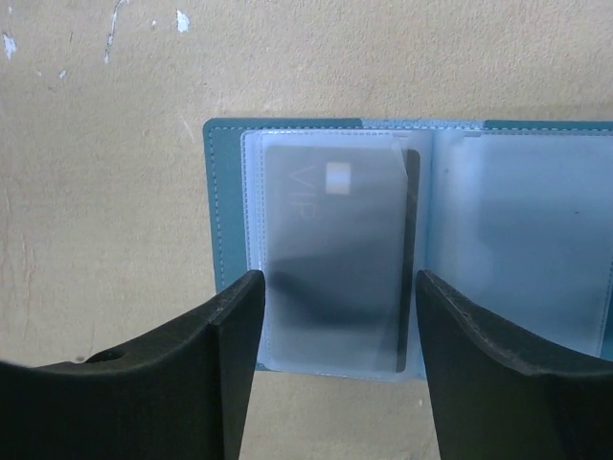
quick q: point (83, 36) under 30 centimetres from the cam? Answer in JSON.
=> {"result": true}
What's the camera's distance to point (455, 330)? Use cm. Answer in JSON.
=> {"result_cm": 9.3}
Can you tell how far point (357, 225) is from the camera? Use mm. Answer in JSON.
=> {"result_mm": 144}
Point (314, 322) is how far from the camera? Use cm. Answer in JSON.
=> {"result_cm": 15.6}
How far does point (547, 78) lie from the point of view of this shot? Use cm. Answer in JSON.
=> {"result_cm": 13.4}
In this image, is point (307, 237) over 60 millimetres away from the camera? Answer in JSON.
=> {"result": true}
